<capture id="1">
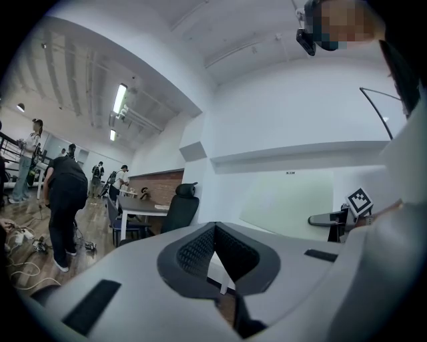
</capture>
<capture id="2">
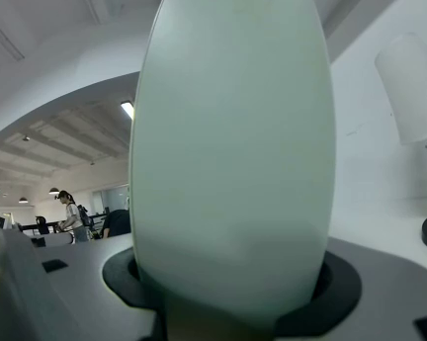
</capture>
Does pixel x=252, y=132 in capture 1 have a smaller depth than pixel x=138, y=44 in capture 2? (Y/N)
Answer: Y.
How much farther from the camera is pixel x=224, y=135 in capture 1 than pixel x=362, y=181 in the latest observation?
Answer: 72.5 cm.
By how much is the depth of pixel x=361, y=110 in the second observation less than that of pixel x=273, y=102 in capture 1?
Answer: 52.9 cm.
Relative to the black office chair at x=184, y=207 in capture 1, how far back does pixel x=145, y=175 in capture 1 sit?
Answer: 194.9 cm.
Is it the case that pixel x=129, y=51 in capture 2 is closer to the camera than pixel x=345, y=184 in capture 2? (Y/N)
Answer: N.
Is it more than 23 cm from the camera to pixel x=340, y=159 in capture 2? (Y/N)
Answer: Y.
